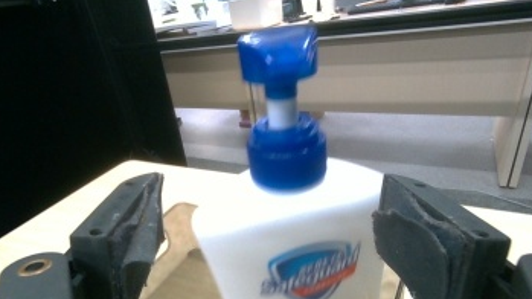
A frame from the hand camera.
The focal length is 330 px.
To land on the bottle, should the blue cap located at (x=278, y=51) move up or down on screen?

Down

Is the blue cap located at (x=278, y=51) narrower than 6 centimeters or not?

Yep

If the robot picked up the blue cap located at (x=278, y=51), which way would it have to carry it in the image to reach the blue printed label, down or up?

Down

